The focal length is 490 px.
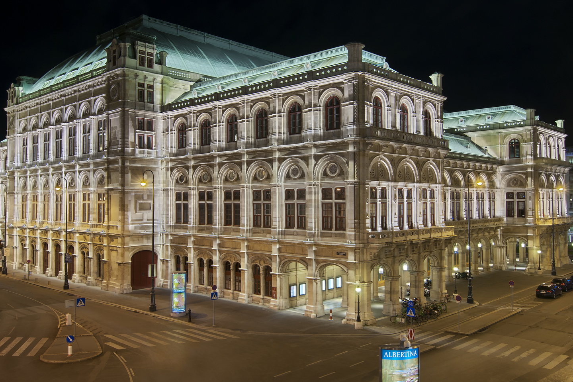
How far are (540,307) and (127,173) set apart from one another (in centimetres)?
4111

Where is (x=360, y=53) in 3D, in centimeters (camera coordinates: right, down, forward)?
(566, -1050, 3690)

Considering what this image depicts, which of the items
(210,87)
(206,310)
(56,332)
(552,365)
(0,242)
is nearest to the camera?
(552,365)

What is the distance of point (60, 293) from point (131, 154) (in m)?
15.7

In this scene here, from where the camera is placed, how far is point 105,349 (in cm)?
2973

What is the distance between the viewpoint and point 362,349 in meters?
29.7

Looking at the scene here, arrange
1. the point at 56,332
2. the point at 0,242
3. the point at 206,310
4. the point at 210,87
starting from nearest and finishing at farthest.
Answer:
1. the point at 56,332
2. the point at 206,310
3. the point at 210,87
4. the point at 0,242

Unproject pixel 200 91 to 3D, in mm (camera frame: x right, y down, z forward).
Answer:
(-9315, -10836, 52532)

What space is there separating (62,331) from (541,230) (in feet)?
189

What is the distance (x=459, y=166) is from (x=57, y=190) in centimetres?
4996

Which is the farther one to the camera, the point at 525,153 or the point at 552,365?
the point at 525,153

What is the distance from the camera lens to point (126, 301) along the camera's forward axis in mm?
45204

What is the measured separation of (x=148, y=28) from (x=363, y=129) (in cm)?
3436

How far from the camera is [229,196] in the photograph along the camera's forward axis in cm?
4696

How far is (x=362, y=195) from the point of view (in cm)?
3666

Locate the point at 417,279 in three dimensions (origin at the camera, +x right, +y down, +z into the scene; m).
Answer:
(11.15, 7.55, 41.36)

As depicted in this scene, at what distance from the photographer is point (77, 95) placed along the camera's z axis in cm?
5757

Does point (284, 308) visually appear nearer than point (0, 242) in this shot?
Yes

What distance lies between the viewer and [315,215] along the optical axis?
39.1 m

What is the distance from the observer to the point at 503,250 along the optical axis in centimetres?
6542

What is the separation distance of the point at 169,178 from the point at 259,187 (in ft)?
43.7

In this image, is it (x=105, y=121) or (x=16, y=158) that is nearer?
(x=105, y=121)

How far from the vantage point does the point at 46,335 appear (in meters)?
33.0
